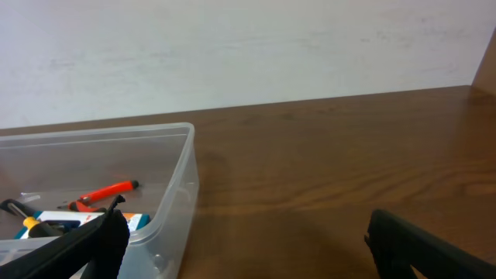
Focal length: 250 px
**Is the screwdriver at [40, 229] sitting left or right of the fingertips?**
Left

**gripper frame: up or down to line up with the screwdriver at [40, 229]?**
Down

